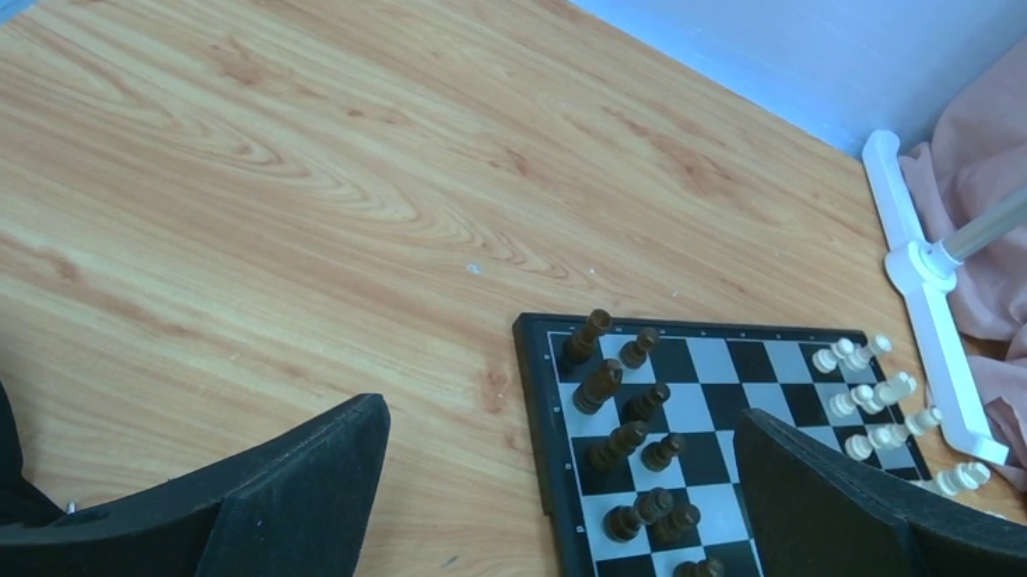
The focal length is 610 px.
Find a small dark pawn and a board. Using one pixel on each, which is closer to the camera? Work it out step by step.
Small dark pawn: pixel (663, 448), depth ≈ 31.5 cm
Board: pixel (735, 367), depth ≈ 38.9 cm
Compare the depths: 31.5 < 38.9
Closer to the camera: small dark pawn
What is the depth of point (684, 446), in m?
0.315
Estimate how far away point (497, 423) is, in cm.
32.3
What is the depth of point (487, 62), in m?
0.475
